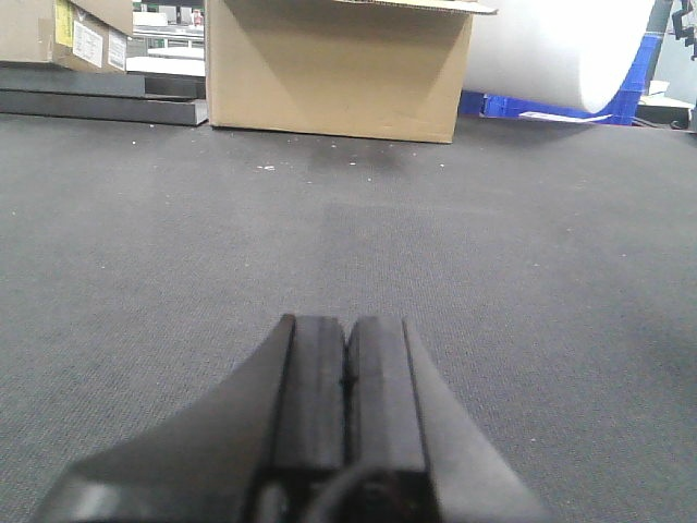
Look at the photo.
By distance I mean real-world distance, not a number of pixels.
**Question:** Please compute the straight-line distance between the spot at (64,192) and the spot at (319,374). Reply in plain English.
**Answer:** Around 58.7 centimeters.

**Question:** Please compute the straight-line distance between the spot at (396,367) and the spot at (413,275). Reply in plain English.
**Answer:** Around 37.9 centimeters.

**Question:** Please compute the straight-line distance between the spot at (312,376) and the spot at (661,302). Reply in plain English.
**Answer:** Around 45.7 centimeters.

